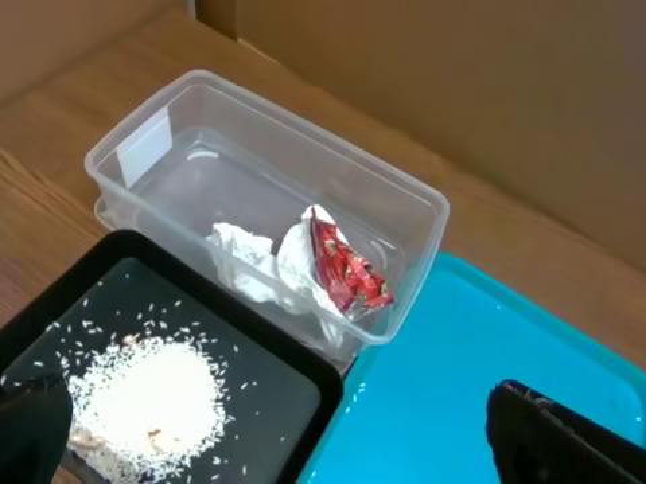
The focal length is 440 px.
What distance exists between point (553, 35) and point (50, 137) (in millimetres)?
582

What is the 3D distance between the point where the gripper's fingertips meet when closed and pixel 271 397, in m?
0.334

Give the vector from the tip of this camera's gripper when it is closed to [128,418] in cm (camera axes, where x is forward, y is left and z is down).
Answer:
(26.7, 15.8, 11.9)

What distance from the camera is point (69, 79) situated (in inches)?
21.93

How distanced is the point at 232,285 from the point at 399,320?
0.523 ft

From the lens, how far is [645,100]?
1.590 feet

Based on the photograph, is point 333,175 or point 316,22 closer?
point 333,175

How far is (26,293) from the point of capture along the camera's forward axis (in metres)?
0.398

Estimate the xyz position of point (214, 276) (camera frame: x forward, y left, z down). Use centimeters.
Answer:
(42.1, 10.7, 3.4)

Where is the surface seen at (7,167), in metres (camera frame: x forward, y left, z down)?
(0.464, 0.360, -0.085)

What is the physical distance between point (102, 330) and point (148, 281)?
64 millimetres

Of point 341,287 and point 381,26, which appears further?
point 381,26

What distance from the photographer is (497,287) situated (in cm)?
52.6

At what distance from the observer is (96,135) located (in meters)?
0.519

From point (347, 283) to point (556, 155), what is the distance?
341mm

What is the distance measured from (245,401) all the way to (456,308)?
0.853 ft

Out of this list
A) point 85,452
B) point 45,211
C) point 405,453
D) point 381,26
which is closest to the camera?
point 85,452

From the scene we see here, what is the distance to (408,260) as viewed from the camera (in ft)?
1.641

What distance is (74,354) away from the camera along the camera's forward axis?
378mm

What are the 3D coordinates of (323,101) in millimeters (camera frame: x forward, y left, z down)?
(655, 0, -209)

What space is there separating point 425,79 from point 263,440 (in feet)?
1.587

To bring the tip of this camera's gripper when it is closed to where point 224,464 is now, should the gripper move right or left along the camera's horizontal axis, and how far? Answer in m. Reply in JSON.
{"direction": "left", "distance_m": 0.075}

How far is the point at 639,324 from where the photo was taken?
57.1cm

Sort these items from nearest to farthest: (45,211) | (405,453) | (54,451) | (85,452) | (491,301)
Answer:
1. (54,451)
2. (85,452)
3. (405,453)
4. (45,211)
5. (491,301)

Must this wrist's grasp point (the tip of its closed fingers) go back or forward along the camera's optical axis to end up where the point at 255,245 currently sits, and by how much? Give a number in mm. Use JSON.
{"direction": "forward", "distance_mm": 310}

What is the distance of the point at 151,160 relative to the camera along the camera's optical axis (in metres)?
0.470

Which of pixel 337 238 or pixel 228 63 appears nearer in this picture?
pixel 337 238
